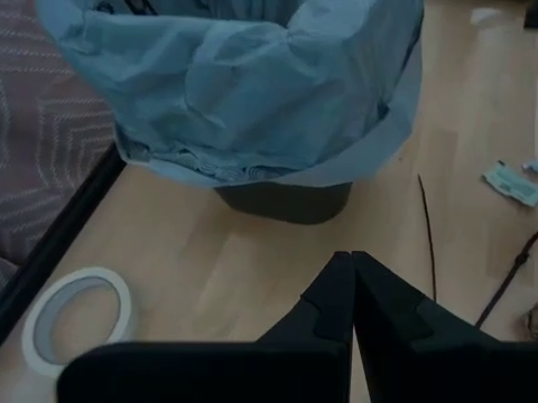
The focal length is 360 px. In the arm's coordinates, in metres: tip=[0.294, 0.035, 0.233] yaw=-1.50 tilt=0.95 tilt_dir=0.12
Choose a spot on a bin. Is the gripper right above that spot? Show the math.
Bin: pixel (253, 78)
Where the gripper would land: (352, 386)
Offset right in the image ≈ -0.047 m
Offset up in the image ≈ 0.112 m
Image right, in the arm's axes = (cos(yaw), sin(yaw)) = (cos(-1.50), sin(-1.50)) = (0.071, -0.997)
Image up, in the arm's axes = (-sin(yaw), cos(yaw)) = (0.997, 0.071)
Move = offset right × image right + offset up × image up = -0.047 × (0.071, -0.997) + 0.112 × (0.997, 0.071) = (0.108, 0.055) m
Goal = tip + move = (0.294, 0.035) + (0.108, 0.055) = (0.402, 0.090) m
Distance to move = √(0.108² + 0.055²) = 0.121 m
Lined up (within 0.02 m)? 0.121 ≥ 0.02, so no
